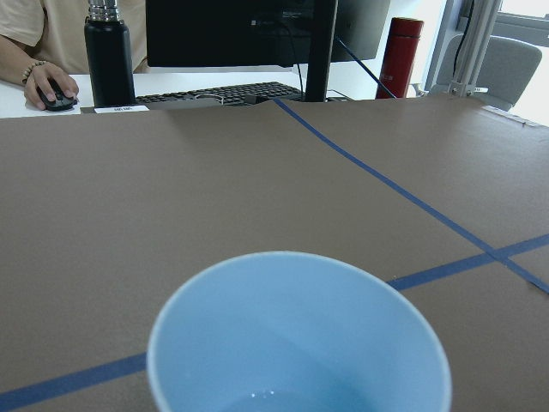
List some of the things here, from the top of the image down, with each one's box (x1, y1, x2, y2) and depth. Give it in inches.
- black bottle: [84, 0, 136, 107], 25.3 in
- black computer monitor: [146, 0, 389, 101], 24.3 in
- red thermos bottle: [376, 17, 424, 99], 30.2 in
- black keyboard: [136, 82, 301, 106], 37.6 in
- light blue cup: [147, 251, 451, 412], 6.4 in

